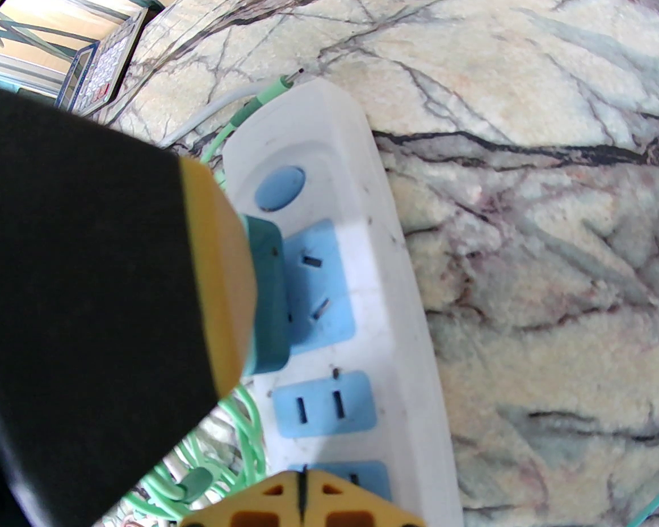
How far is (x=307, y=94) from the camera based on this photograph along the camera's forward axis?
0.382 feet

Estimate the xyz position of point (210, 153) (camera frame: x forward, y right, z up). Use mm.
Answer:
(190, -63, 59)

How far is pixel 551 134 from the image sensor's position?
96 mm

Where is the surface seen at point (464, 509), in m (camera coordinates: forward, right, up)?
(0.094, 0.044, -0.076)

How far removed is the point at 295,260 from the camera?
10.7 cm

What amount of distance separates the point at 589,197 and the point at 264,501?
0.114 m

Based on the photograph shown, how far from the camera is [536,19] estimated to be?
9.9 cm

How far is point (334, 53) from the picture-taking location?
6.02 inches

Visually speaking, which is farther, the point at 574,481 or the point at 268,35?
the point at 268,35

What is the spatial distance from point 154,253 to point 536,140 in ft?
0.357

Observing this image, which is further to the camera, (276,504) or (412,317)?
(412,317)

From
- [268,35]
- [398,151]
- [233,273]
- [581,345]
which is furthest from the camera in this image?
[268,35]

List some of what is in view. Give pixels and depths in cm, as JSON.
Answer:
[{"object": "socket strip", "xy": [375, 315], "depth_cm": 9.3}, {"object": "plug", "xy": [268, 292], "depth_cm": 9.5}]

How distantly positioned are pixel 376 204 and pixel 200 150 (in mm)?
137

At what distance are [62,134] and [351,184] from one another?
0.080m

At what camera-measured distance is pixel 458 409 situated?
103 millimetres

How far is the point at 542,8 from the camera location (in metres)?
0.097

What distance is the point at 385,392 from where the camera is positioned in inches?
3.45
